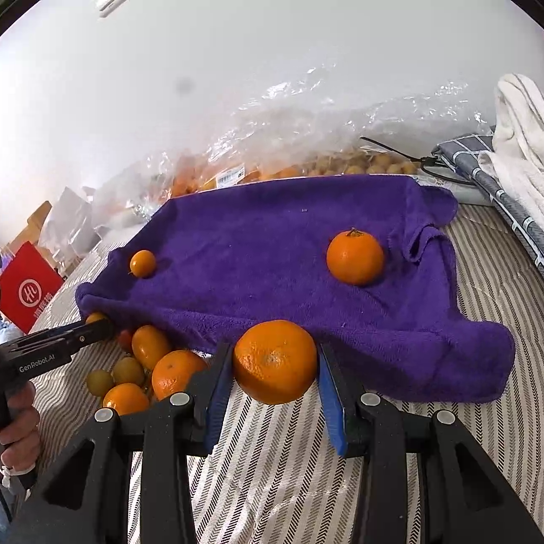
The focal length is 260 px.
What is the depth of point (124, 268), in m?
0.272
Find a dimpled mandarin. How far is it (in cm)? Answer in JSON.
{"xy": [275, 361], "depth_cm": 10.0}
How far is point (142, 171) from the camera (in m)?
0.414
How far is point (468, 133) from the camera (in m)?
0.228
